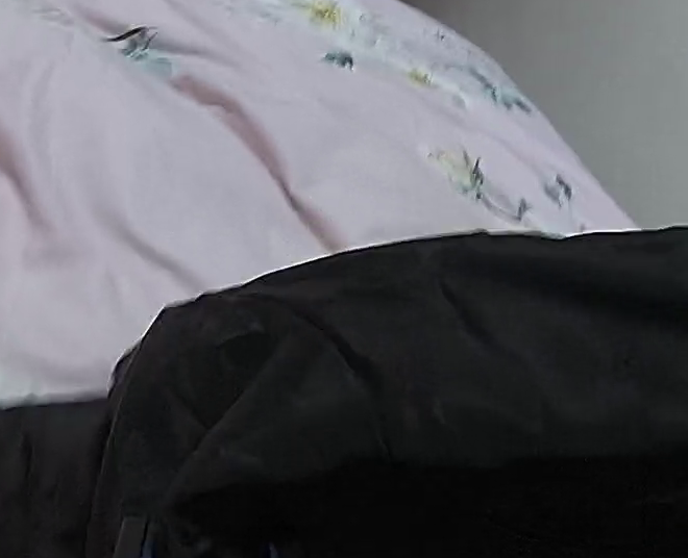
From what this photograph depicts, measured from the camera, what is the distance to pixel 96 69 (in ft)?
1.335

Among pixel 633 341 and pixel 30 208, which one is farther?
pixel 30 208

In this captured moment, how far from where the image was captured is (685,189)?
132.9 centimetres

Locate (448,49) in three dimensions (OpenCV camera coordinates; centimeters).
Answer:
(17.1, -35.4, 94.2)

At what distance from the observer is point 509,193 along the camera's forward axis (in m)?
0.615

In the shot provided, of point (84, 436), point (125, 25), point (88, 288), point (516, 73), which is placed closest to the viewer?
point (84, 436)

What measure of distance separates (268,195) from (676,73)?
1361 mm

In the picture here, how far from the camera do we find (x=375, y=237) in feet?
1.470

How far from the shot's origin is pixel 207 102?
48.2 centimetres

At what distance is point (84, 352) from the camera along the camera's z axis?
0.271 meters

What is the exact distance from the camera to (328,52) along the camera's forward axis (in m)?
0.740

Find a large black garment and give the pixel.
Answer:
(517, 391)

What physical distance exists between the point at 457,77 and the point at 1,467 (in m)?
0.785

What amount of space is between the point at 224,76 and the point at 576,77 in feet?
4.633

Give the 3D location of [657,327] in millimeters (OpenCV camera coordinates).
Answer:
(70, 8, 131)

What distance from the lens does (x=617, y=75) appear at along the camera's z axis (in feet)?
5.009

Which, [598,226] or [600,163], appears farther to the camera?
[600,163]

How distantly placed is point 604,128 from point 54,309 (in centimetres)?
156.6
